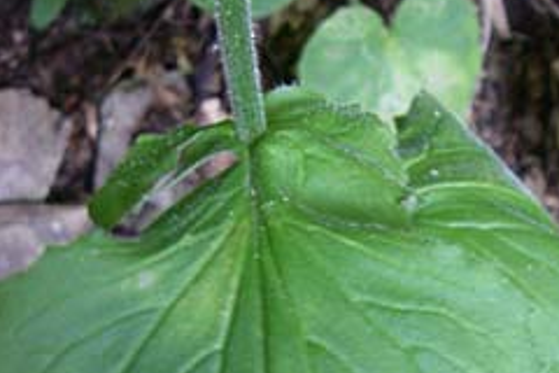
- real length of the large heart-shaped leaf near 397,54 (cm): 6.0
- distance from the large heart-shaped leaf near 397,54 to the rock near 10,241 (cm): 14.5
